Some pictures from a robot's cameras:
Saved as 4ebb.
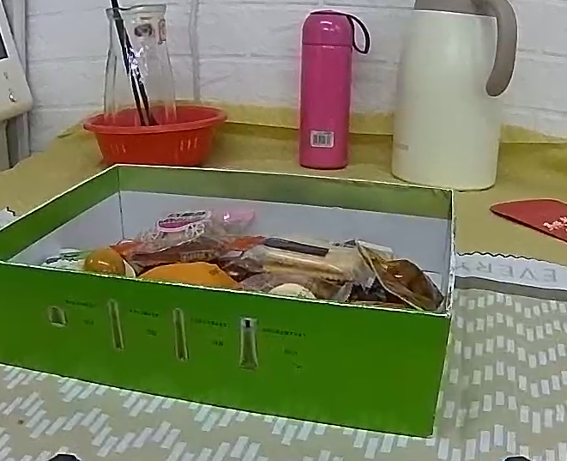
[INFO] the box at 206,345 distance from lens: 12.3 in.
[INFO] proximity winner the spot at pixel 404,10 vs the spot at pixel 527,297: The spot at pixel 527,297.
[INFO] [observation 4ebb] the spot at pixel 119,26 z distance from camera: 29.2 in.
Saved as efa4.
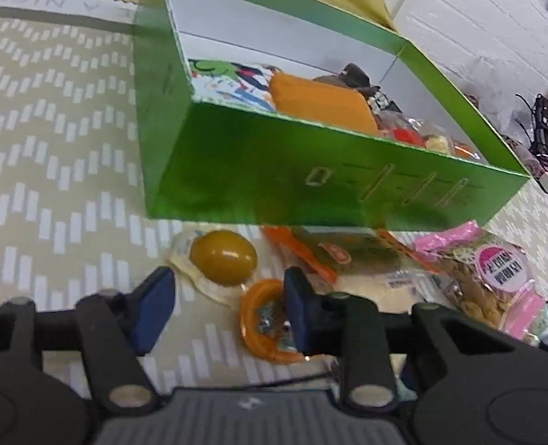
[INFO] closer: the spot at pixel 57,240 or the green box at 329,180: The spot at pixel 57,240.
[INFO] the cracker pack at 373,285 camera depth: 8.0 in.
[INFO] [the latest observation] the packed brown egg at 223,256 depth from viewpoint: 6.7 in.
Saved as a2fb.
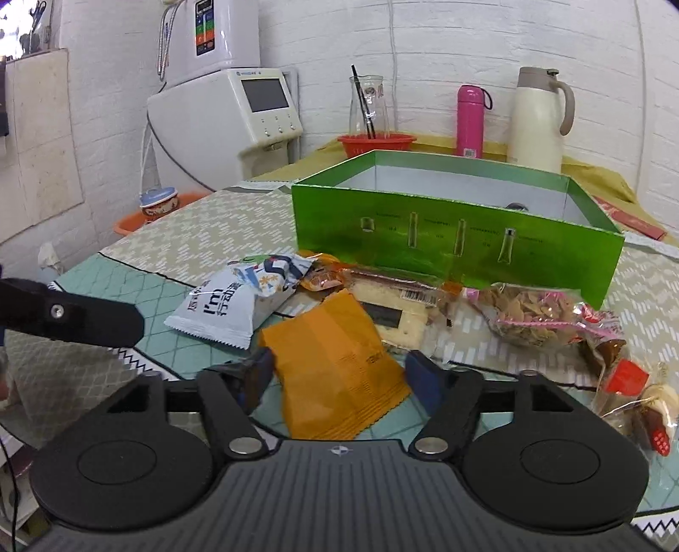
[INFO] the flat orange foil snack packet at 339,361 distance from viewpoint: 5.8 in.
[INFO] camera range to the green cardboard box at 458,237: 8.7 in.
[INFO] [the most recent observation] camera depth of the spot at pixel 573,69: 18.3 in.
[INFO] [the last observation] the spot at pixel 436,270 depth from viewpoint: 9.6 in.
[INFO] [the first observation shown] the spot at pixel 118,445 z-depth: 11.5 in.
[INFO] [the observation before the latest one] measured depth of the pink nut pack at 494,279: 8.7 in.
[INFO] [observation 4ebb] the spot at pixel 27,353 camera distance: 13.7 in.
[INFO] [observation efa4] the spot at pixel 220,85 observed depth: 8.4 in.
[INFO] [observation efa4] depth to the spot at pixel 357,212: 9.1 in.
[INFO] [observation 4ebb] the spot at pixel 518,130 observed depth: 31.4 in.
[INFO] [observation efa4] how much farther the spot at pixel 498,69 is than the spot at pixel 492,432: 37.2 in.
